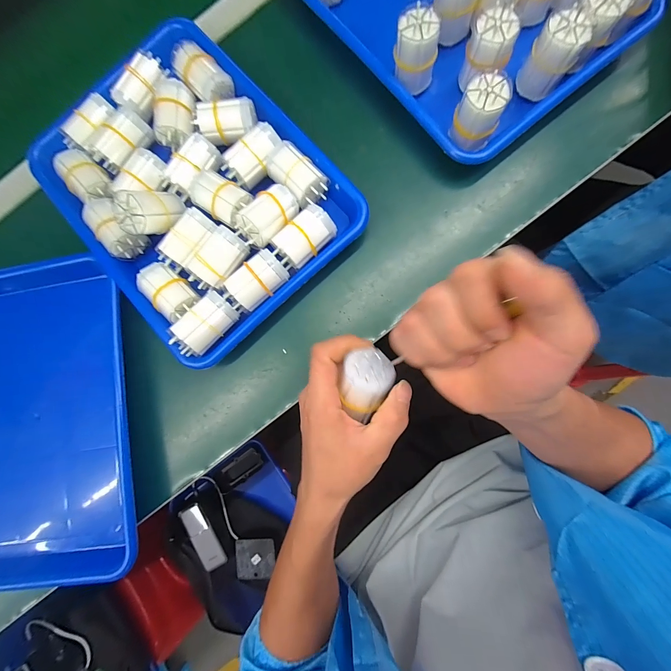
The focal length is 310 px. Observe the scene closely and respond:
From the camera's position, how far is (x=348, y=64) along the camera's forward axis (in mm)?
345

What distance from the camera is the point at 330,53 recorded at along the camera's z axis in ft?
1.153

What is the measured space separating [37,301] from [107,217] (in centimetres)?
25.8

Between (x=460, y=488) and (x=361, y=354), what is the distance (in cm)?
25.8

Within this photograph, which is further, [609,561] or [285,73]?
[285,73]

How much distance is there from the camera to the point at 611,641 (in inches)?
7.24

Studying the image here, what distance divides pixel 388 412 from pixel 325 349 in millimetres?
65

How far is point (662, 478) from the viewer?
0.782 ft

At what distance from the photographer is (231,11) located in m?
0.368

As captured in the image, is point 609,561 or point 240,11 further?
point 240,11

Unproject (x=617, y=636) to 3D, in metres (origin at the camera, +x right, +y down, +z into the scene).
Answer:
(0.168, 0.179, 0.181)

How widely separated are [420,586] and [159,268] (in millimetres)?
441

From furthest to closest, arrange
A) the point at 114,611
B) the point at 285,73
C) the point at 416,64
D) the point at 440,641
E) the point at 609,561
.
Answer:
the point at 114,611
the point at 285,73
the point at 416,64
the point at 440,641
the point at 609,561

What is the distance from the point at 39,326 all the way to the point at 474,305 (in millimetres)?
589

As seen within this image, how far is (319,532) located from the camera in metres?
0.249

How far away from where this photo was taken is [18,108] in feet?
3.400

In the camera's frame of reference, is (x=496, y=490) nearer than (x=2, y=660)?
Yes

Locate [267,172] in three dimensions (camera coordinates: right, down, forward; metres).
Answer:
(-0.070, -0.168, 0.319)

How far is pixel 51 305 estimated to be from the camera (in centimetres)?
47.2

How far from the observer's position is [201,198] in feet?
1.020

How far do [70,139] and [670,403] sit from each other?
1759 mm

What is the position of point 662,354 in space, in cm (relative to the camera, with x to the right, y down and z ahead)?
(60.4, 3.5, 56.5)

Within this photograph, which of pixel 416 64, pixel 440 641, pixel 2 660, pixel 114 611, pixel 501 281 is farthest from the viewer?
pixel 2 660
